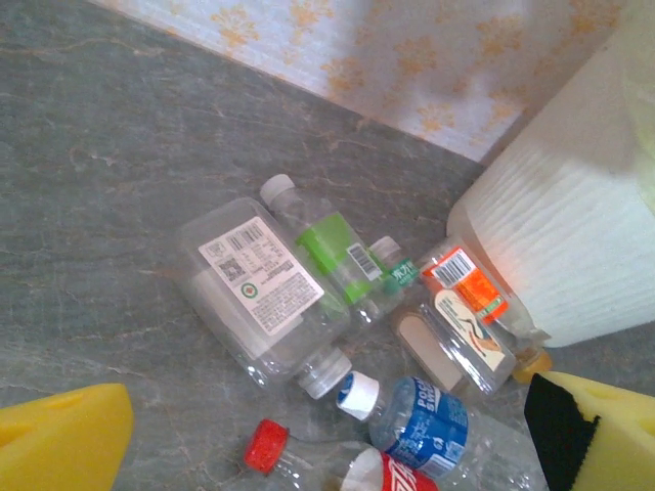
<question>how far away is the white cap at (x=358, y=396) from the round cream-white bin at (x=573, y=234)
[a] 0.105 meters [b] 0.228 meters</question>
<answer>b</answer>
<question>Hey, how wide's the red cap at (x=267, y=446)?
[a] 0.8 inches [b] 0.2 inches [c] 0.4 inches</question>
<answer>a</answer>
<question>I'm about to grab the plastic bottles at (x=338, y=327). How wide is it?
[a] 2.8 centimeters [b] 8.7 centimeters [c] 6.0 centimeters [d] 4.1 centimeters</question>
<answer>b</answer>
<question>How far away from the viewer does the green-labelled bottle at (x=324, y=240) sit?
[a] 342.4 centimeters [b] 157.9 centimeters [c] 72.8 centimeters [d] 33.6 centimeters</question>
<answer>d</answer>
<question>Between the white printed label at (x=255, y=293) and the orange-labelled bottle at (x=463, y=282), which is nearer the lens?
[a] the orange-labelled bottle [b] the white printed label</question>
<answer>b</answer>
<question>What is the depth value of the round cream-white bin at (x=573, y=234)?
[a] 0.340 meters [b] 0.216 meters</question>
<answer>a</answer>
